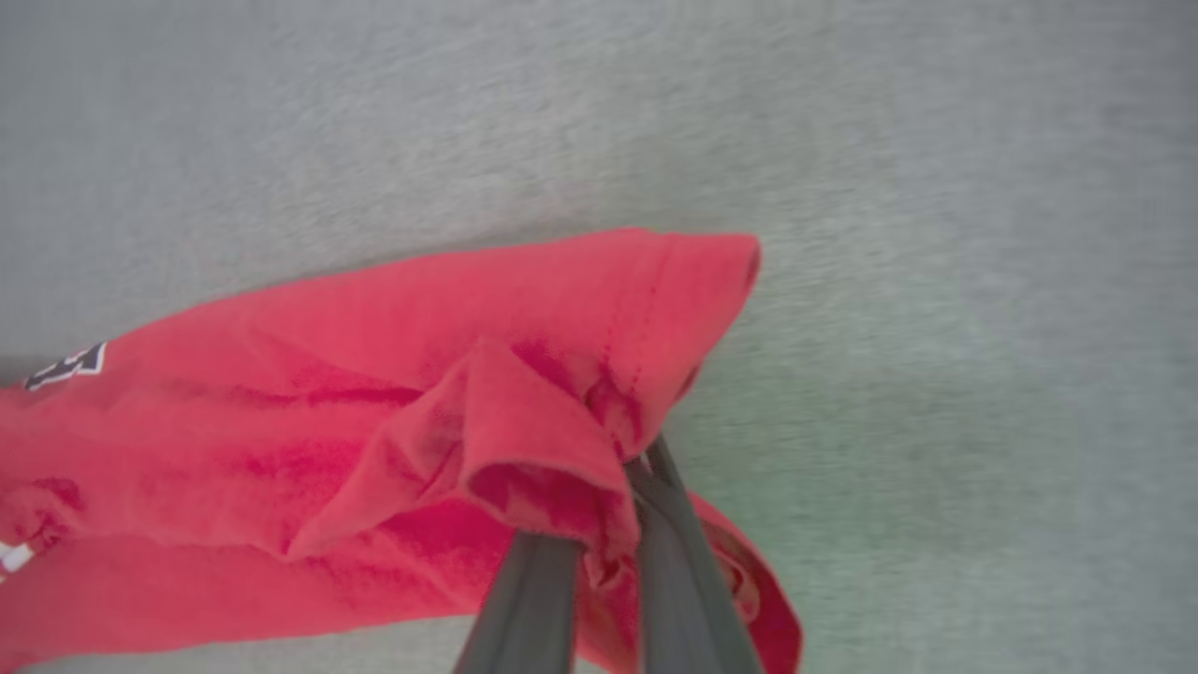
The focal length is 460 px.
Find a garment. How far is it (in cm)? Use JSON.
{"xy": [281, 461], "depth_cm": 15.3}
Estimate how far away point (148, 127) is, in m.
0.21
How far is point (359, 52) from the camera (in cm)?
18.3
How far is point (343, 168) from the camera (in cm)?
17.6
